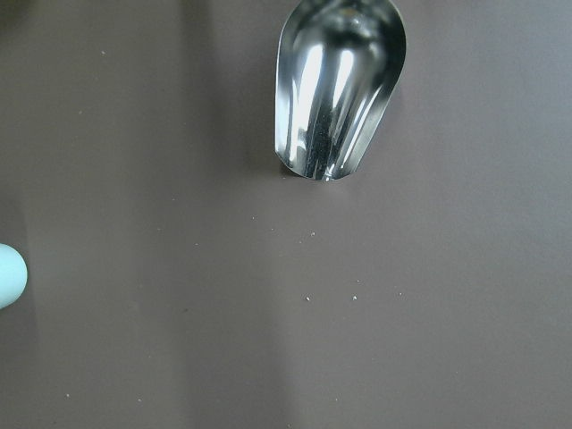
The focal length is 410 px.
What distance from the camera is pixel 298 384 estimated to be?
0.349m

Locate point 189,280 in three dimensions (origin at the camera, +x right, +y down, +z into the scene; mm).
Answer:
(-85, 58, 357)

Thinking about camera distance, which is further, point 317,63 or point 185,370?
point 185,370

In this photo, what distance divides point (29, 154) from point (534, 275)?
0.447 metres

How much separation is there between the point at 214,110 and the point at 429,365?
281mm

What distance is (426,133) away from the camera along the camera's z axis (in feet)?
1.130

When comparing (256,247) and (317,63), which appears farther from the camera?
(256,247)

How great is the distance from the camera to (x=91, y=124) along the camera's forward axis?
36.5 centimetres

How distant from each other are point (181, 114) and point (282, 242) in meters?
0.142

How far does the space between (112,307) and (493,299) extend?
0.324 metres

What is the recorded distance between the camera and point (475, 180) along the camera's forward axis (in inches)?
13.43

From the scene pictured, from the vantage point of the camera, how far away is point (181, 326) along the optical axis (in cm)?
35.7

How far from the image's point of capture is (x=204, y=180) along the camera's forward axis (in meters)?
0.358

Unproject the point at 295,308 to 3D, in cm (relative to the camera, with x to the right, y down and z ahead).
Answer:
(0.7, 8.1, 35.0)

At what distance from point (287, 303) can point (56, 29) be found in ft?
1.043

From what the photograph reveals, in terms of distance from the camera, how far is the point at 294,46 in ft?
1.046

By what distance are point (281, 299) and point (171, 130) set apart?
6.89 inches

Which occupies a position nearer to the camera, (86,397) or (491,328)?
(491,328)

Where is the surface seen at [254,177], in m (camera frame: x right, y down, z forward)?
(-0.028, -0.031, 0.354)

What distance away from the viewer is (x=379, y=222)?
0.346 metres

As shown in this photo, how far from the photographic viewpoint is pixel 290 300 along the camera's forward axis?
1.151ft
